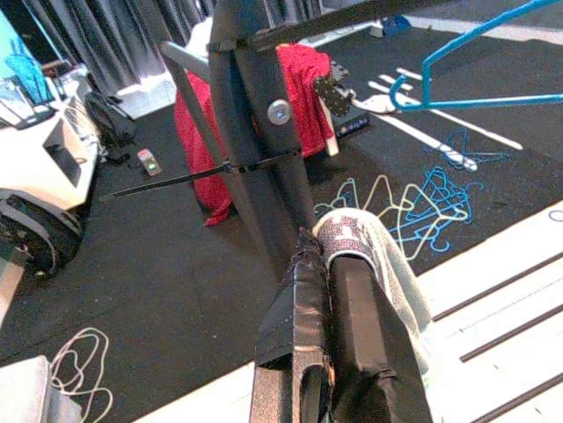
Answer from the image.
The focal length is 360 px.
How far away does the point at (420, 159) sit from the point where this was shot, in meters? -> Its depth is about 1.458 m.
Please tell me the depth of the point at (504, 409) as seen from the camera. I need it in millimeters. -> The depth is 734 mm.
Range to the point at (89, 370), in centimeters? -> I'd estimate 107.8 cm.
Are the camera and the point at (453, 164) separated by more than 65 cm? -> Yes.
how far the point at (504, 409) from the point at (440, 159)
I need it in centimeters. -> Best guess: 93.0 cm.
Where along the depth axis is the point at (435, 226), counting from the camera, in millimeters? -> Maybe 1157 mm.
